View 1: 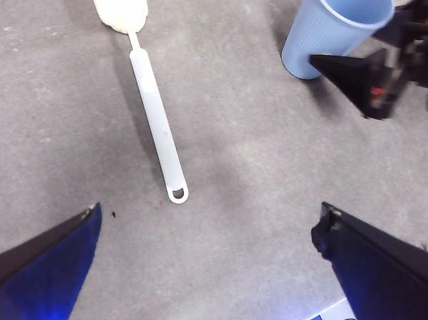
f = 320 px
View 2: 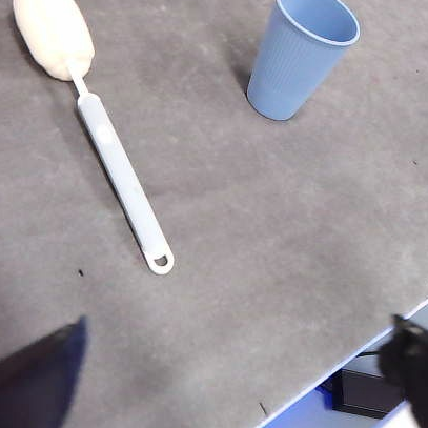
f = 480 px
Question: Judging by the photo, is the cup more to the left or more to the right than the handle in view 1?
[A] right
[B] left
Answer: A

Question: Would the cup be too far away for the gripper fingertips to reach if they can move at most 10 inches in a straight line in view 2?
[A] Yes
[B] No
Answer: A

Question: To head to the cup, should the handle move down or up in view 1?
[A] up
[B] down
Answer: A

